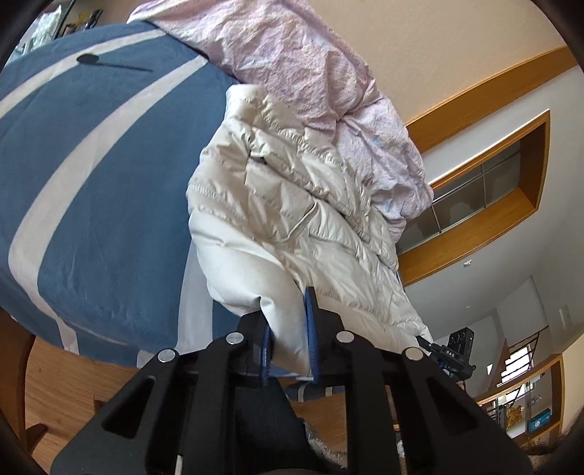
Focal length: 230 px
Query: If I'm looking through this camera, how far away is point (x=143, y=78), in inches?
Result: Approx. 7.4 inches.
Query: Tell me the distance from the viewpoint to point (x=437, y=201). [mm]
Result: Approx. 1391 millimetres.
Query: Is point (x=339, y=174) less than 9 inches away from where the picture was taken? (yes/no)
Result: No.
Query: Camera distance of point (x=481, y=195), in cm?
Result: Approx. 131.1 centimetres.
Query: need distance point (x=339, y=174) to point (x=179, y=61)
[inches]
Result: Approx. 14.3 inches.
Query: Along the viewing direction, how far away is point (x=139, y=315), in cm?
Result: Approx. 11.2 centimetres.
